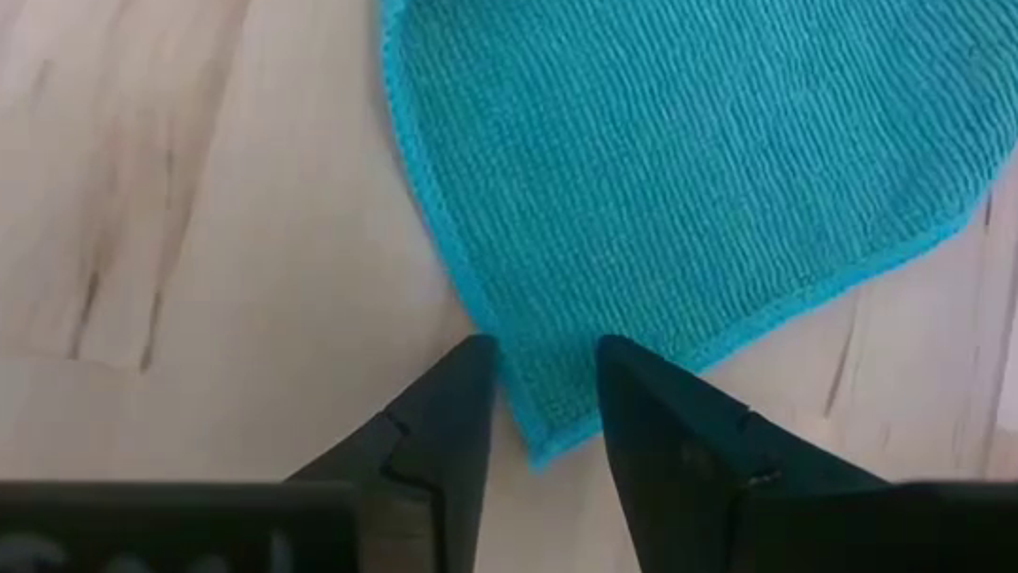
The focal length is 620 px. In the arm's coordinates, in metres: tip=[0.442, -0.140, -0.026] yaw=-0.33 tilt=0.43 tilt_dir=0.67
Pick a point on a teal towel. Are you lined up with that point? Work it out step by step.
Teal towel: at (712, 89)
Where the gripper would land: (545, 355)
Offset right in the picture ~ 0.023 m
Offset up in the picture ~ 0.045 m
Picture right, in the arm's axes = (cos(yaw), sin(yaw)) = (cos(-0.33), sin(-0.33)) = (0.946, -0.324)
Picture up, in the arm's axes = (-sin(yaw), cos(yaw)) = (0.324, 0.946)
Move = offset right * picture right + offset up * picture up = 0.023 * (0.946, -0.324) + 0.045 * (0.324, 0.946) = (0.036, 0.035) m
Goal = tip + move = (0.442, -0.140) + (0.036, 0.035) = (0.478, -0.105) m
Length of the move = sqrt(0.036**2 + 0.035**2) = 0.050 m
Lined up (within 0.02 m)? 0.050 >= 0.02, so no
